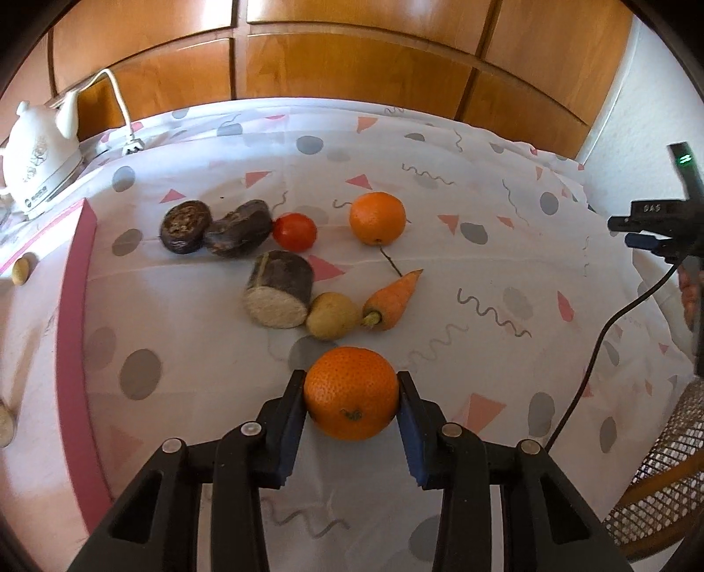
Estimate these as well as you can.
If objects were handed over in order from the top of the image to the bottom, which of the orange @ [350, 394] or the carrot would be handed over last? the orange
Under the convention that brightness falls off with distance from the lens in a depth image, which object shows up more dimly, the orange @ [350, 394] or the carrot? the carrot
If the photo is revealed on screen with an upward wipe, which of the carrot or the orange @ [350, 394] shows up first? the orange
